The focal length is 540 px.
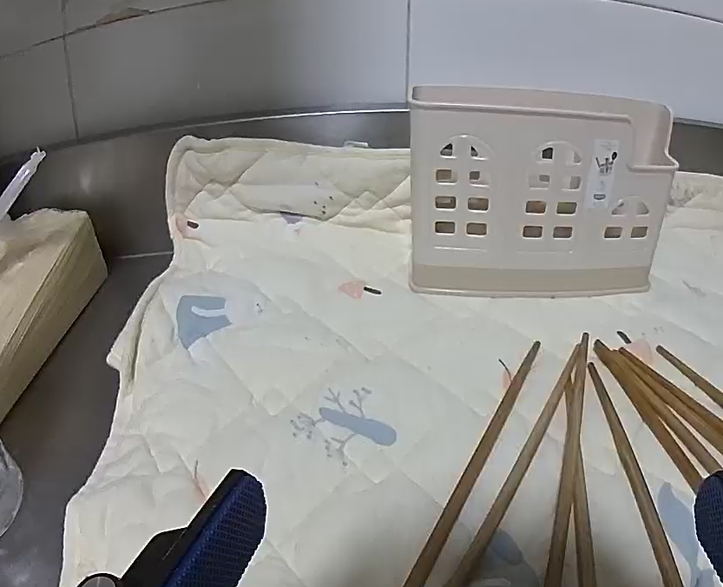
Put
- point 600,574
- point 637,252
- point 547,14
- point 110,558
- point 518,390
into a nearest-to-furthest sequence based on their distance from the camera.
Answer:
point 600,574 < point 110,558 < point 518,390 < point 637,252 < point 547,14

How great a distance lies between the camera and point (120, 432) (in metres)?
0.298

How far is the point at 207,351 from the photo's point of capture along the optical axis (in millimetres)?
349

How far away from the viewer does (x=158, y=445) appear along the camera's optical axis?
0.285m

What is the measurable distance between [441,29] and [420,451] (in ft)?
1.126

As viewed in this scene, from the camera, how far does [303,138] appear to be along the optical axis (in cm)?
44.3

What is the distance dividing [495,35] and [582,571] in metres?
0.412

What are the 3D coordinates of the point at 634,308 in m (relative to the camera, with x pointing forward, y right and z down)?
(0.363, 0.203, 0.010)

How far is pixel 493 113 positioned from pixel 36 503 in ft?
1.208

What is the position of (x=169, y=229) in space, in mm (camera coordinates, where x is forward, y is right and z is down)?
(464, -176, -58)

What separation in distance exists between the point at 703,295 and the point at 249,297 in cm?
35.9

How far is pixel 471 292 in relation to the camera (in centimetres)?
38.9

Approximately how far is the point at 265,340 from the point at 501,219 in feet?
0.591

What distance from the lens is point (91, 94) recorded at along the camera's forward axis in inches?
17.67

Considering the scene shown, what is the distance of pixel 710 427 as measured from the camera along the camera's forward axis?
25.0 centimetres

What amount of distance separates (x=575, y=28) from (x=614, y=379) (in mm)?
310

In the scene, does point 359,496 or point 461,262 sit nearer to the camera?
point 359,496

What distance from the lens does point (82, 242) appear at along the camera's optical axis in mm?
435

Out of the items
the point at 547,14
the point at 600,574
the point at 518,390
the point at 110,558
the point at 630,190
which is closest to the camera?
the point at 600,574

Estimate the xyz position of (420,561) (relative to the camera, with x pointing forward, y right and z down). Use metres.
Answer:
(0.215, 0.022, 0.118)

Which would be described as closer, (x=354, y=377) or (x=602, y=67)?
(x=354, y=377)

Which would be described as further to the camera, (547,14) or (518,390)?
(547,14)

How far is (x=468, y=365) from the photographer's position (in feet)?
1.069
